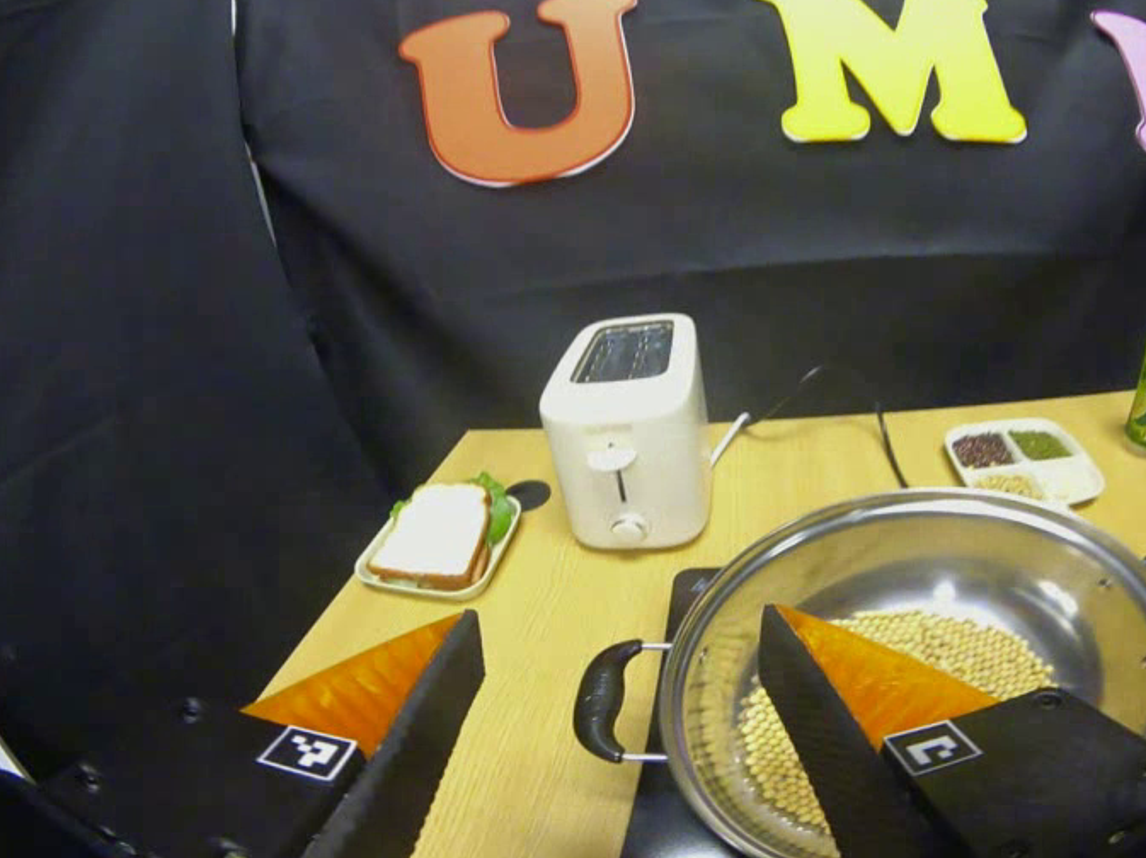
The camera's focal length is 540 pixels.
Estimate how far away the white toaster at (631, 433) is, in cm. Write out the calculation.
True size ≈ 11.9 cm
Edge pixels: (550, 446), (705, 423)
Apparent size = √((705 - 550)² + (446 - 423)²) = 157 px
Depth = focal length · true size / apparent size = 540 · 11.9 / 157 = 40.9 cm
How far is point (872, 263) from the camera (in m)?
0.61
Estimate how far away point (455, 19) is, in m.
0.53
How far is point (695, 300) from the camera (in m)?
0.66
